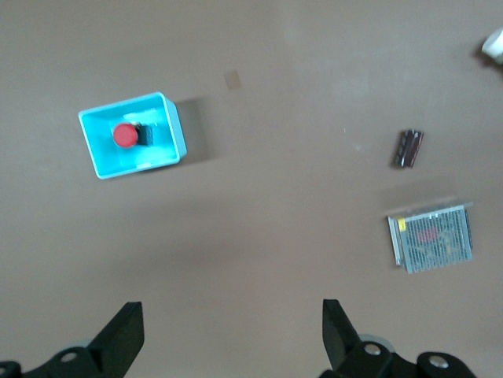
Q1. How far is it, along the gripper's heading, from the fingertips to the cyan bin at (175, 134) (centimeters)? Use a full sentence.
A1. The forward distance from the fingertips along the tool axis to the cyan bin at (175, 134) is 34.1cm.

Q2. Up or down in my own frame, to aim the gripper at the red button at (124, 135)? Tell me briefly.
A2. Shift up.

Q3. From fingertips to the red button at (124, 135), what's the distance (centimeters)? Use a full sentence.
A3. Measured at the fingertips, my distance to the red button at (124, 135) is 39.1cm.

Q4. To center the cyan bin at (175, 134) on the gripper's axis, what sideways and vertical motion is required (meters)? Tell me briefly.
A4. It's 0.117m left and 0.127m up.

